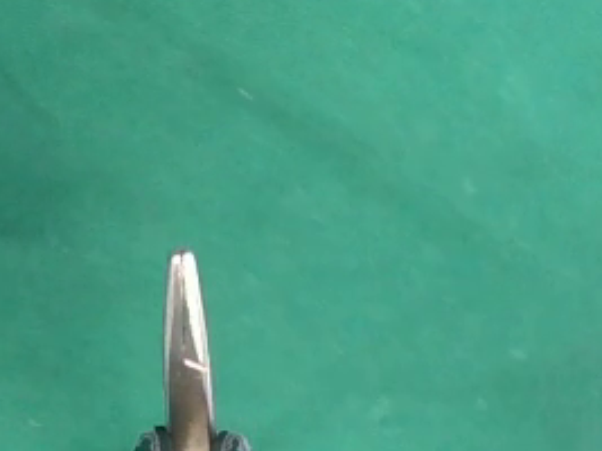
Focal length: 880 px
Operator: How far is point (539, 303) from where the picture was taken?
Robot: 24.8 cm
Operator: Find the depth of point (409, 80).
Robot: 19.4 cm
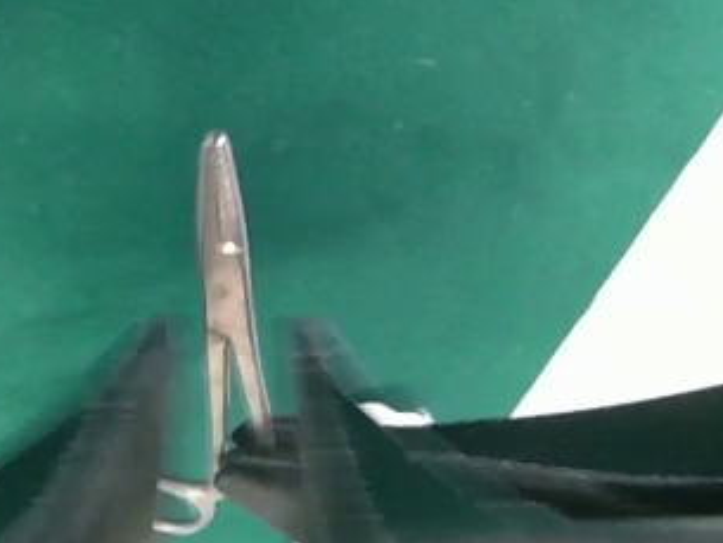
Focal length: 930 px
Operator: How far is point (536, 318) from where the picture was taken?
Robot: 34.0 cm
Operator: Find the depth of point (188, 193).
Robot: 22.3 cm
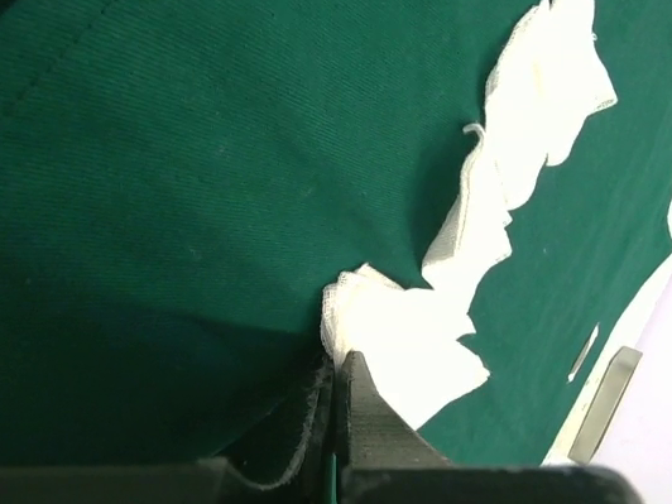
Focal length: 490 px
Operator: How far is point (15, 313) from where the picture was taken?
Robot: 7.9 cm
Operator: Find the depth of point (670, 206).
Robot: 49.6 cm
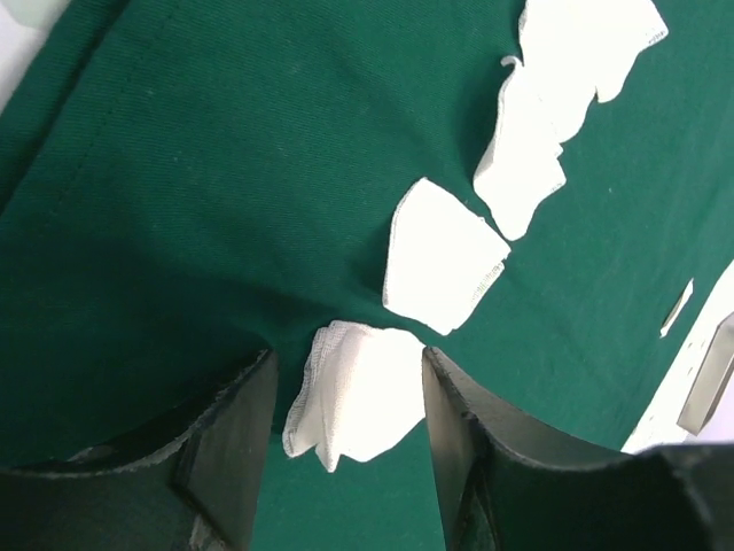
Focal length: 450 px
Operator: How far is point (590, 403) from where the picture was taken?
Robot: 38.3 cm
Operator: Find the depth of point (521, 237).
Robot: 21.7 cm
